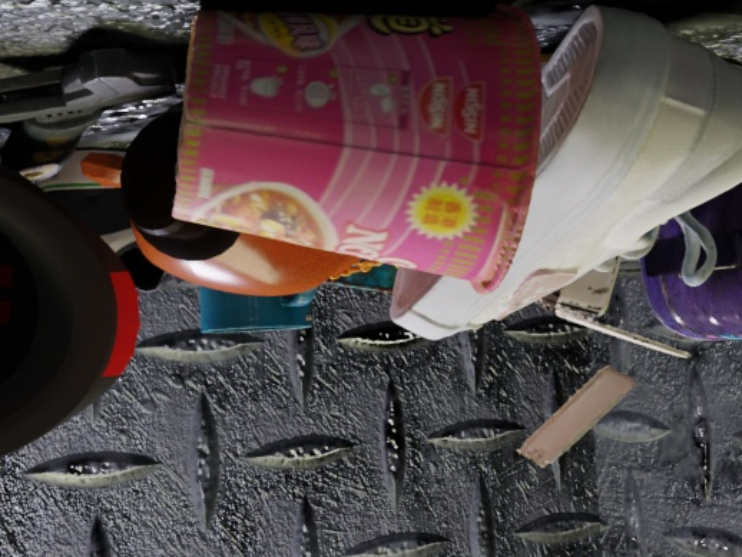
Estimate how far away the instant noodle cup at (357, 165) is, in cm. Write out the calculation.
Opposite edges: (178, 146), (538, 146)
Actual size ≈ 12.0 cm
Apparent size = 538 − 178 = 360 px
Focal length ≈ 1310 px
Depth = focal length × actual size / apparent size = 1310 × 12.0 / 360 = 43.7 cm
